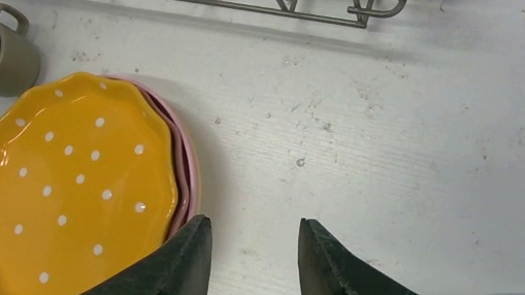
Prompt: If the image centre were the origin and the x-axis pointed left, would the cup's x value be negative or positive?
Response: positive

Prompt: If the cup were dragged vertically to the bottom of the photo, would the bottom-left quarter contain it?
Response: yes

